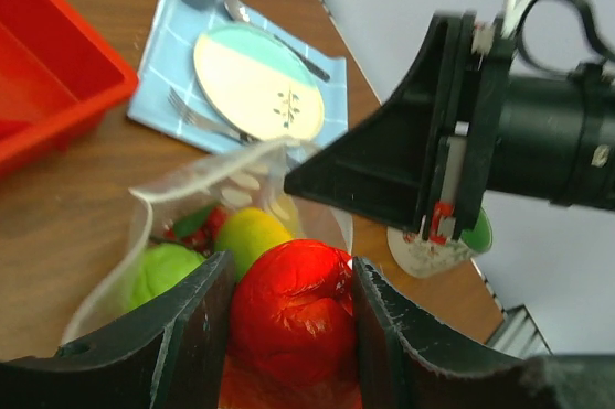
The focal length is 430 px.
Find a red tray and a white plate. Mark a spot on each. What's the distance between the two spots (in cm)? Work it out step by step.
Red tray: pixel (33, 63), depth ≈ 42.5 cm
White plate: pixel (258, 85), depth ≈ 60.5 cm
Difference across the image ≈ 20.3 cm
Depth difference = 60.5 − 42.5 = 18.0 cm
Distance = √(difference across the image² + depth difference²) = √(20.3² + 18.0²) = 27.1 cm
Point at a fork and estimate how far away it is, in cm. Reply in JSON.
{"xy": [188, 112], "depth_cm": 51.2}
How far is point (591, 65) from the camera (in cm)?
18.3
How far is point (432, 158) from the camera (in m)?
0.195
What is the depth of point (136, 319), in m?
0.087
